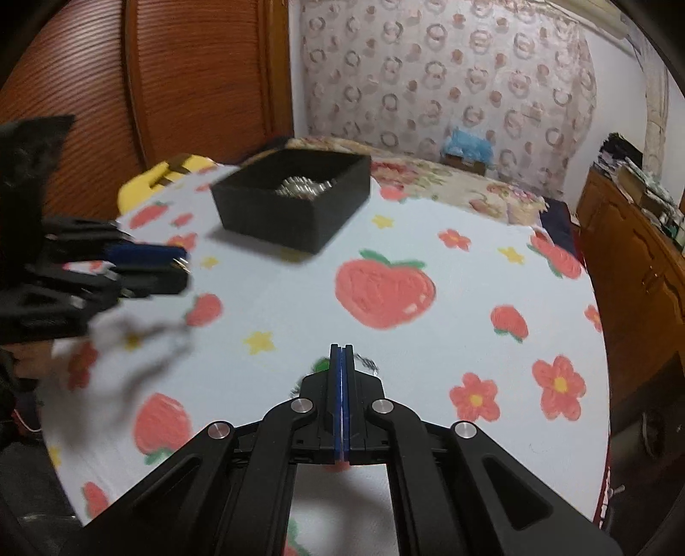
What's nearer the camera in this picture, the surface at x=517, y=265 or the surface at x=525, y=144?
The surface at x=517, y=265 is nearer.

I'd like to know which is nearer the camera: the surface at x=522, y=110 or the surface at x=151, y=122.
Closer: the surface at x=151, y=122

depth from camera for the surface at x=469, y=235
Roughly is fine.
It's about 0.25 m away.

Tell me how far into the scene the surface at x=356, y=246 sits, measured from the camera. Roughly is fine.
The depth is 0.24 m.

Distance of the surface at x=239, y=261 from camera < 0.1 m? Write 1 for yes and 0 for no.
0

